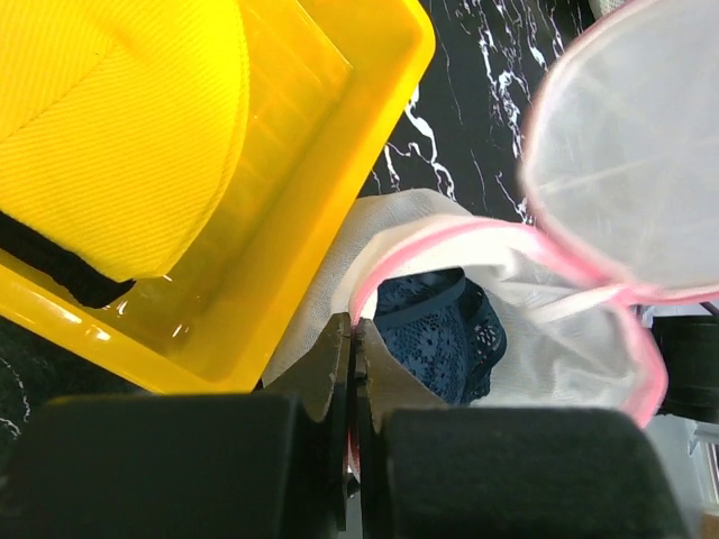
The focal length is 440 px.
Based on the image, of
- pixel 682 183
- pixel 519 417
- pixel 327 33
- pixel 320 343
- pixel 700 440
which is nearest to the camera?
pixel 519 417

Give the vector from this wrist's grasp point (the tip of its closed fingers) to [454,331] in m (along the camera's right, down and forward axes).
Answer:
(0.049, 0.010, 0.073)

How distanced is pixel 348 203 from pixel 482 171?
21.4 centimetres

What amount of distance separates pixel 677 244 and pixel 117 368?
25.8 cm

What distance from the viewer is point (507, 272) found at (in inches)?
9.02

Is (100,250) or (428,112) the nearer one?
(100,250)

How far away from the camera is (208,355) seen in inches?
7.41

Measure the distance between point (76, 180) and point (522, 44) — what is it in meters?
0.442

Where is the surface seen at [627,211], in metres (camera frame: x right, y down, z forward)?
(0.143, -0.033, 0.233)

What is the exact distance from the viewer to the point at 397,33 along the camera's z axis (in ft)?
0.850

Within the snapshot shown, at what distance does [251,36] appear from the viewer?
9.74 inches

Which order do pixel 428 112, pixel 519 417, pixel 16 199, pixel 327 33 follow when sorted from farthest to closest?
pixel 428 112
pixel 327 33
pixel 16 199
pixel 519 417

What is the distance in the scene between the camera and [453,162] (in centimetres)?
35.7

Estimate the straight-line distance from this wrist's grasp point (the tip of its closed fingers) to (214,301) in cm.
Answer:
10.1

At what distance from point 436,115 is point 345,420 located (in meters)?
0.312

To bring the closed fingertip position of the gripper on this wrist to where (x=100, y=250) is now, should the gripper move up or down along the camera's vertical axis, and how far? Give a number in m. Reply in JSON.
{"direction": "up", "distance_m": 0.027}

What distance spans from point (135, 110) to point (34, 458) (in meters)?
0.166

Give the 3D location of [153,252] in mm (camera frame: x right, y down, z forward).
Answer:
(-78, -8, 163)

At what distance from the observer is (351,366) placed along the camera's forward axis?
10.1 cm

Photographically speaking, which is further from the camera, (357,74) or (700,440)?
(700,440)

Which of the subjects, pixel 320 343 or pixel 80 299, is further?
pixel 80 299

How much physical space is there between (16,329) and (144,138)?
0.307ft

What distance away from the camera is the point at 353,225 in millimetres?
210

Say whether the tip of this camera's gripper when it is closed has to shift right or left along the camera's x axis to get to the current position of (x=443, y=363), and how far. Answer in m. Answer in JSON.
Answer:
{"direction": "right", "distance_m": 0.042}

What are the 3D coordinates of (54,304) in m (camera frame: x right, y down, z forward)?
(-0.092, 0.009, 0.131)

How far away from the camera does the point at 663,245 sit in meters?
0.225

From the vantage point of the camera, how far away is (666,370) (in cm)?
37.0
